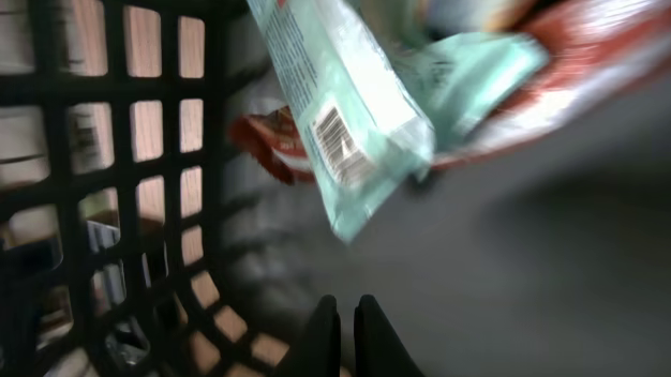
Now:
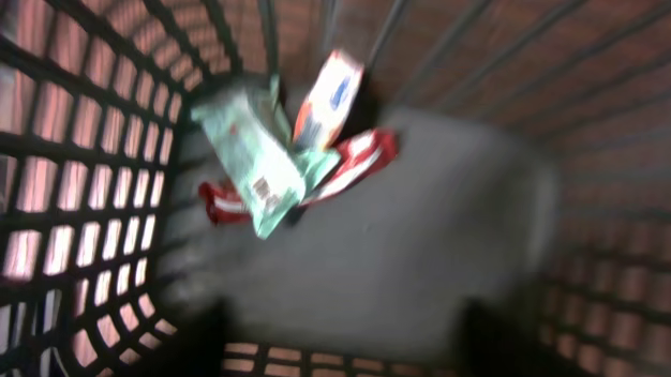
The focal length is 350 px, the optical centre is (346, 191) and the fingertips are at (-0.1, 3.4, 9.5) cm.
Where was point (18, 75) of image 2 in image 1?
out of view
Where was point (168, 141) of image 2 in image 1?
[195, 41]
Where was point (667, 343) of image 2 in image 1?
out of view
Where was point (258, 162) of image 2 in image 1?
[324, 75]
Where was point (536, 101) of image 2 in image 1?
out of view
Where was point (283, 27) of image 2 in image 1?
out of view
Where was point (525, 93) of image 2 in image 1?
out of view
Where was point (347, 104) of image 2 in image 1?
out of view
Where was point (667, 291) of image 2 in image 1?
out of view
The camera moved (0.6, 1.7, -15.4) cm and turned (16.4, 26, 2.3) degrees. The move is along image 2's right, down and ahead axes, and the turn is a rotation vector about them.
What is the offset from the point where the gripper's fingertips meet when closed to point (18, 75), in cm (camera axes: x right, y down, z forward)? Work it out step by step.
Match in image 1: out of view, so can't triangulate
Depth by eye ≈ 14.4 cm
Right of the camera ≈ -13.7 cm
Down from the camera ≈ -4.8 cm
Offset = (right, down, depth) - fingertips = (-13.7, -4.8, 14.4) - (-0.1, 3.4, 9.5) = (-13.6, -8.2, 4.9) cm
Between the fingers? no
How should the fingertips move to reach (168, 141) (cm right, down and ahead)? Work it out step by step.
Match in image 1: (195, 41)
Lens distortion: small
With the camera's turn undone = (195, 41) rotated by (-16.4, -26, -2.3) degrees = (-37, 128)
Parallax in x = -37 - 168 = -205 px
Pixels from centre = -37 - 346 = -383 px
Depth = (focal length × move right - pixels from centre × move ahead) / parallax = (350 × 0.6 - (-383) × (-15.4)) / (-205) = (210 - 5898.2) / (-205) = -5688.2 / (-205) = 27.7 cm
Right of the camera = (x - centre x) × depth / focal length = (168 - 346) × 27.7 / 350 = -14.1 cm
Down from the camera = (y - centre y) × depth / focal length = (141 - 191) × 27.7 / 350 = -4.0 cm
Offset = (right, down, depth) - fingertips = (-14.1, -4.0, 27.7) - (-0.1, 3.4, 9.5) = (-14.0, -7.4, 18.2) cm
Between the fingers? no
